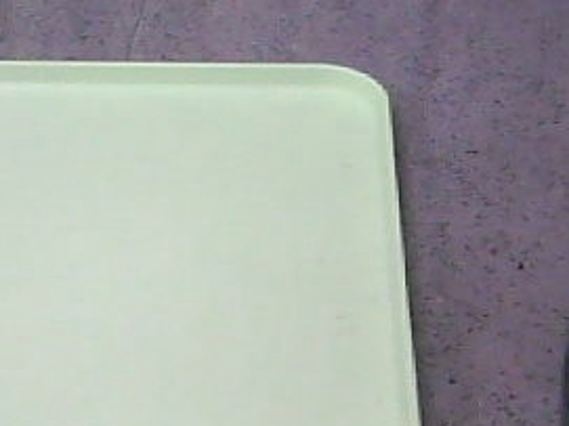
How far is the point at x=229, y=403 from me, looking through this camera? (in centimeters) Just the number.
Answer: 36.7
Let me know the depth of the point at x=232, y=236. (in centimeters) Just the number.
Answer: 43.6
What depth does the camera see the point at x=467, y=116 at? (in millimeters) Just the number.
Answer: 511
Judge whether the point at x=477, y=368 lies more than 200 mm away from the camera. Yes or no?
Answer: Yes.
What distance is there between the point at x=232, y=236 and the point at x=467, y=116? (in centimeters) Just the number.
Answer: 14.6
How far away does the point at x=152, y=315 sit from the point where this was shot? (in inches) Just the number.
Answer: 15.7
